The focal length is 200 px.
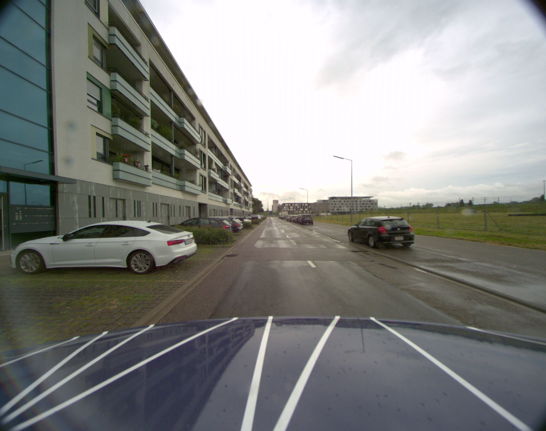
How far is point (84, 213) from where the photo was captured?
1042 centimetres

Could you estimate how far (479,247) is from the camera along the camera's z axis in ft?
29.3

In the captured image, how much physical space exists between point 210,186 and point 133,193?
24.0 m

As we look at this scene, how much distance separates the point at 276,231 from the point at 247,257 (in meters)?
11.7

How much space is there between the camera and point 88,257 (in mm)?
5007

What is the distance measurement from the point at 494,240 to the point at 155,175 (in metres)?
23.2

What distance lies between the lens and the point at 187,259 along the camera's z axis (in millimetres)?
5790

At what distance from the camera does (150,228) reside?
5.98 metres

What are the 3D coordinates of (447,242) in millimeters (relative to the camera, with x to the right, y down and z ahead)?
(9077, 1437, 10399)

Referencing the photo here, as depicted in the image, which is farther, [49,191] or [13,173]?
[49,191]

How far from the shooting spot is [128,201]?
45.0ft

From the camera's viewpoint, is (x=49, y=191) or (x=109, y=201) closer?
(x=49, y=191)

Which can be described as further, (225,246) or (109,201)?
(109,201)

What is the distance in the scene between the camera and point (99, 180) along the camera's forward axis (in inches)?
451

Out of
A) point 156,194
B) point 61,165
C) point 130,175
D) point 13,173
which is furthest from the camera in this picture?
point 156,194

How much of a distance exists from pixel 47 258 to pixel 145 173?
38.2 feet

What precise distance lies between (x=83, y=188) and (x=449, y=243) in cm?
1919

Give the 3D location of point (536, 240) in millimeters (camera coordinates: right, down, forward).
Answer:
(13093, 1256, 9964)

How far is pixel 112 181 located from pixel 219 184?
28141 mm

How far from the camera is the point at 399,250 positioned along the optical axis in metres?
8.78

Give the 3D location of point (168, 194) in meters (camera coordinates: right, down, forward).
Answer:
(-10.18, -1.98, 19.12)

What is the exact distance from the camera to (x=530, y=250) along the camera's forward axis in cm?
774

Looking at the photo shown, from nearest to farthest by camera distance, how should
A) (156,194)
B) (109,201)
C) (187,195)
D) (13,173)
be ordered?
1. (13,173)
2. (109,201)
3. (156,194)
4. (187,195)
